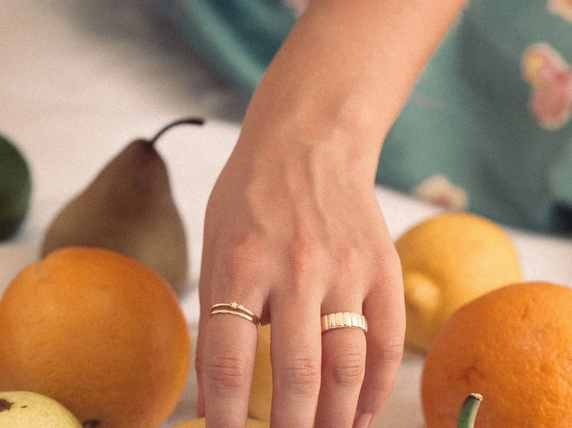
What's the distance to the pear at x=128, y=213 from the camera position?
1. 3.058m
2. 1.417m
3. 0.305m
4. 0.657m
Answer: 4.
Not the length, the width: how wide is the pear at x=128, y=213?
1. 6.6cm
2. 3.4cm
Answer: 1.
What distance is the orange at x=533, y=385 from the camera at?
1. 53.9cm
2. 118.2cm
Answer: 1.
